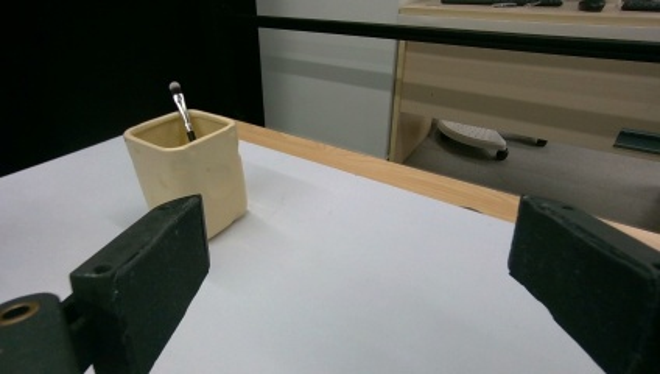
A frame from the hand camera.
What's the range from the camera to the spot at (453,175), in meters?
Roughly 1.674 meters from the viewpoint.

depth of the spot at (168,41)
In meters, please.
Depth: 1.353 meters.

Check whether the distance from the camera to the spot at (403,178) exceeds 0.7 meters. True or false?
False.

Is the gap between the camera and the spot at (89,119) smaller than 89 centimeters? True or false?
False.

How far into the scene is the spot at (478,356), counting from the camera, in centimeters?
Maybe 23.9 centimeters.

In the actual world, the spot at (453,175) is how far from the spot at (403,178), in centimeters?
129.1 centimeters or so.

